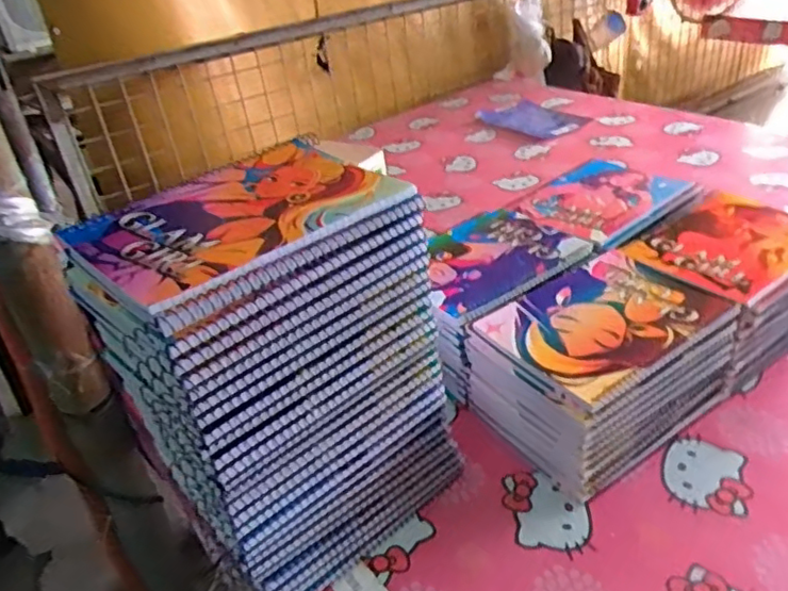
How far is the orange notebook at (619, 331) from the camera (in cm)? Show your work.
Opposite edges: (470, 332), (738, 307)
Actual span ≈ 25.2 cm
Apparent span = √((738 - 470)² + (332 - 307)²) = 269 px
Focal length ≈ 650 px
Distance = focal length · actual span / apparent span = 650 · 25.2 / 269 = 60.9 cm
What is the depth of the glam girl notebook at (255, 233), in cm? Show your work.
Opposite edges: (60, 238), (415, 190)
Actual span ≈ 24.5 cm
Apparent span = √((415 - 60)² + (238 - 190)²) = 358 px
Distance = focal length · actual span / apparent span = 650 · 24.5 / 358 = 44.5 cm
